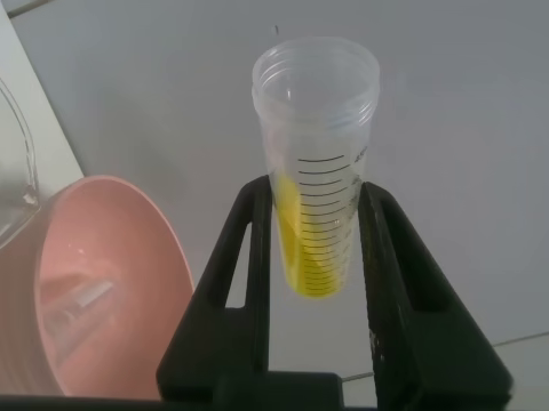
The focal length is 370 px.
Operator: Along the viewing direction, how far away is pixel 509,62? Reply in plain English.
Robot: Measured from the camera, pixel 509,62 is 27.7 cm away.
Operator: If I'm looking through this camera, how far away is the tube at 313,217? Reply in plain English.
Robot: Seen from the camera, the tube at 313,217 lies at a depth of 12.6 cm.
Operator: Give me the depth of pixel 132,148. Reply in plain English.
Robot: In this image, the depth of pixel 132,148 is roughly 31.5 cm.
